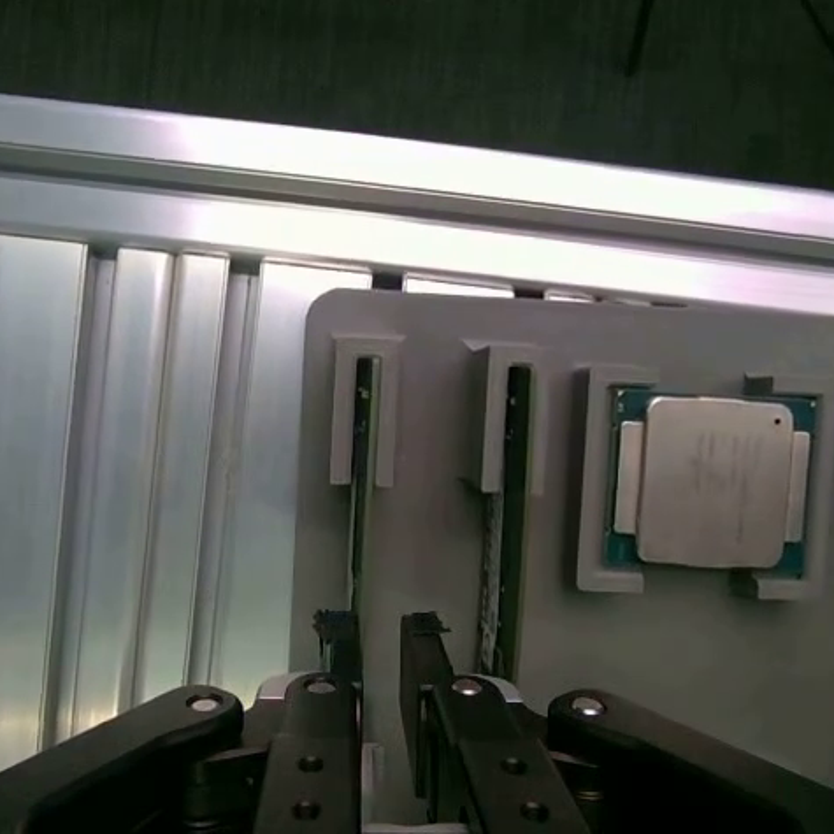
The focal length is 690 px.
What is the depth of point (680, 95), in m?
1.03
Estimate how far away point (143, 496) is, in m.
0.19
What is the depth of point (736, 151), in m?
1.04
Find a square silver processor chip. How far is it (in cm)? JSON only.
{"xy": [715, 452], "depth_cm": 17.3}
